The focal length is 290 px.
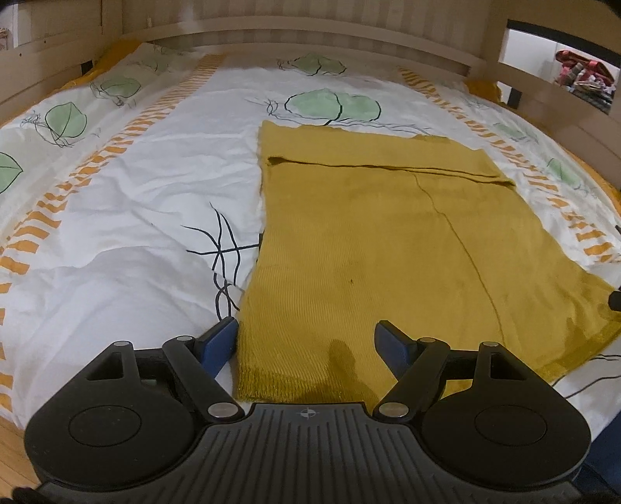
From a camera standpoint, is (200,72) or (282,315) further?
(200,72)

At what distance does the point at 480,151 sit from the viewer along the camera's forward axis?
47.6 cm

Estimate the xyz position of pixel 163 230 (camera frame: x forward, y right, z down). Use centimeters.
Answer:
(24.6, -13.4, -2.6)

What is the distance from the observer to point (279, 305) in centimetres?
18.7

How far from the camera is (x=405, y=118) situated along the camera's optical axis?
57.8 centimetres

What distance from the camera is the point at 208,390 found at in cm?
6.7

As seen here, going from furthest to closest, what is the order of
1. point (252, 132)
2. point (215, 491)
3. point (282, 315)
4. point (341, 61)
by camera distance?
point (341, 61), point (252, 132), point (282, 315), point (215, 491)

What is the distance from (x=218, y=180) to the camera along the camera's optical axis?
32.7cm

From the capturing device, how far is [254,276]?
8.21 inches

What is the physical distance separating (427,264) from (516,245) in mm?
139

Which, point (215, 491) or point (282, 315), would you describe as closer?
point (215, 491)

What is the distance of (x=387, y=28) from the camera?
1.021 meters

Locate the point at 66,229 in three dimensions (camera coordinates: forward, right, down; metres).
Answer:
(0.232, -0.261, -0.032)

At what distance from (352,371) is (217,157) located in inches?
13.10

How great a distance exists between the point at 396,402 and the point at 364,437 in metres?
0.014

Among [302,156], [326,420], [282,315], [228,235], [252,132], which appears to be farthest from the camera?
[252,132]

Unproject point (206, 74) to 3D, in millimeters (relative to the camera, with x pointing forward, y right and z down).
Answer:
(797, -344, -630)

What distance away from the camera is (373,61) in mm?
1086

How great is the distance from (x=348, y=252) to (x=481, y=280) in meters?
0.129

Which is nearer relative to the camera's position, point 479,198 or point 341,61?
point 479,198

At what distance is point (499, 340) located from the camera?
18.5 centimetres

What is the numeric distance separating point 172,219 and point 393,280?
0.695 ft

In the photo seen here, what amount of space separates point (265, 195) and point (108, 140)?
395 millimetres
